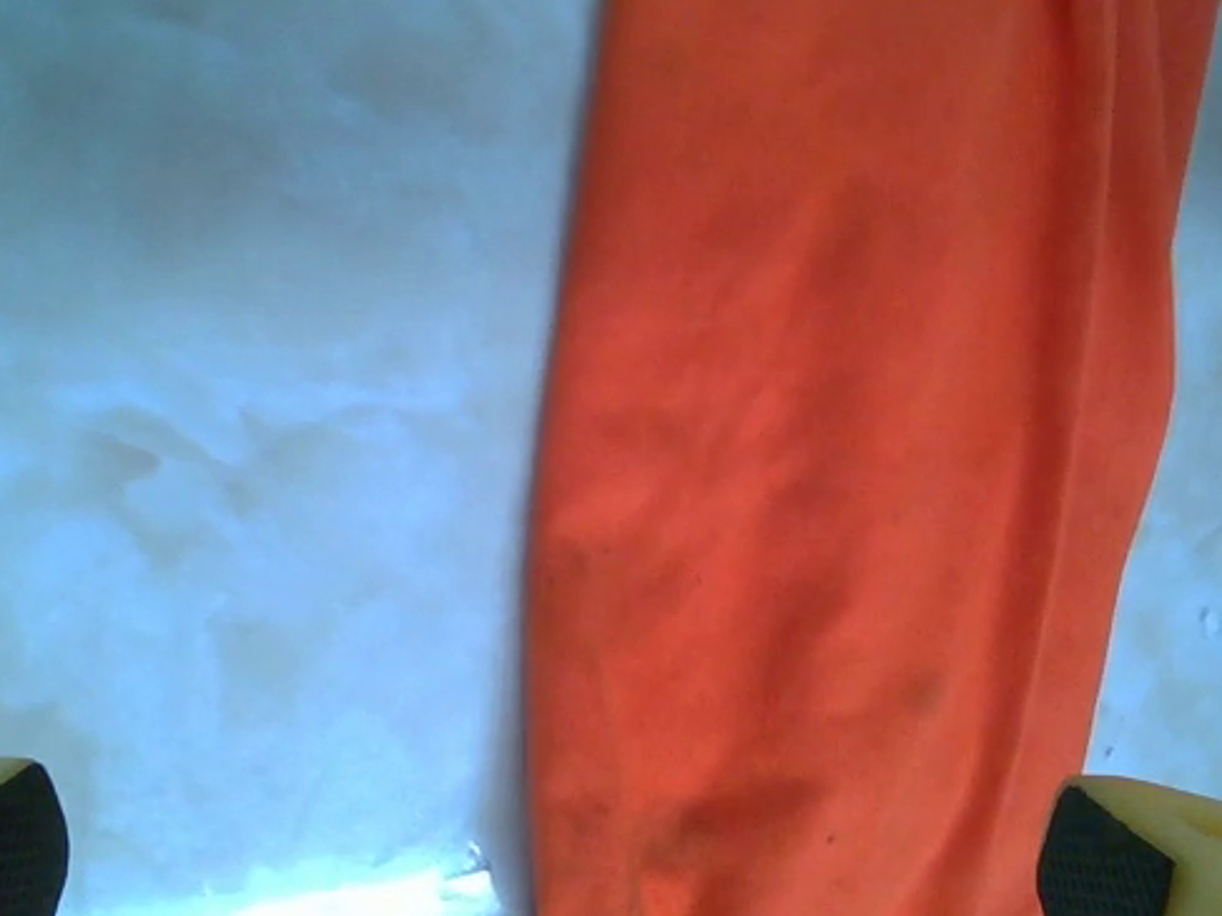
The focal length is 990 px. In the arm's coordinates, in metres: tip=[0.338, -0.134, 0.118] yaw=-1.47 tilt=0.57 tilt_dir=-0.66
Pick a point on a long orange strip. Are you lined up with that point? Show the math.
Long orange strip: pixel (864, 380)
Spot straight below the gripper: (328, 609)
Error right in the picture ≈ 0.121 m
Error up in the picture ≈ 0.045 m
Picture right, in the arm's axes = (cos(yaw), sin(yaw)) = (cos(-1.47), sin(-1.47)) = (0.101, -0.995)
Picture up, in the arm's axes = (-sin(yaw), cos(yaw)) = (0.995, 0.101)
Move = error right × picture right + error up × picture up = 0.121 × (0.101, -0.995) + 0.045 × (0.995, 0.101) = (0.057, -0.116) m
Target = tip + move = (0.338, -0.134) + (0.057, -0.116) = (0.395, -0.250) m
Length of the move = √(0.057² + (-0.116)²) = 0.129 m
Lined up (within 0.02 m)? 0.129 ≥ 0.02, so no
